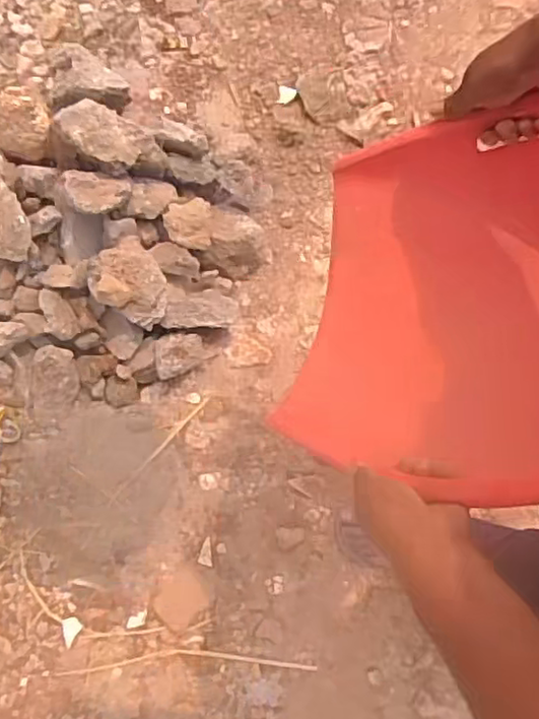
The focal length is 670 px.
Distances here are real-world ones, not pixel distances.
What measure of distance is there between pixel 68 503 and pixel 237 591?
1.229 feet

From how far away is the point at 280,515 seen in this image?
4.415 ft

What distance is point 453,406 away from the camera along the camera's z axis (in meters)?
0.75

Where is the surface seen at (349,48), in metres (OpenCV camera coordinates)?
(0.198, -0.776, 1.641)

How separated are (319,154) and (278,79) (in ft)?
0.77

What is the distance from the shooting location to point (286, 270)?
1.48m

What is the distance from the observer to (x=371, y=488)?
0.57 meters

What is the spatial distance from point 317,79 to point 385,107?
0.18 metres

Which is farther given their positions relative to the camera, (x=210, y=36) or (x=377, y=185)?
(x=210, y=36)

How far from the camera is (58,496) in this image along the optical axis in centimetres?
133.2

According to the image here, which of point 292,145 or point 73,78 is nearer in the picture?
point 73,78

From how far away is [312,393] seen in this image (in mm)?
776

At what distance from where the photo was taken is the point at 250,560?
4.353ft

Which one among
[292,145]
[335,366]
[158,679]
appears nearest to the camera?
[335,366]

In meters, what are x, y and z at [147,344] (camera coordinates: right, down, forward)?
(-0.122, -0.015, 0.656)

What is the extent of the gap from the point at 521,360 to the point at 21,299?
20.57 inches

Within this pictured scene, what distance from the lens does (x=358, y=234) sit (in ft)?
2.69

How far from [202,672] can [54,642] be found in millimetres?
287

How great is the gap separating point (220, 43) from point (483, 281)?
1.20 meters

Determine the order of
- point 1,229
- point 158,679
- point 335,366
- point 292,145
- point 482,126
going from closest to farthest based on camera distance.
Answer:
point 1,229 → point 482,126 → point 335,366 → point 158,679 → point 292,145

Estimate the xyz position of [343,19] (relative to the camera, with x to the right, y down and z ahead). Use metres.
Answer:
(0.189, -0.873, 1.684)

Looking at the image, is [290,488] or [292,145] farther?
[292,145]

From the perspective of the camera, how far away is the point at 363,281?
0.81m
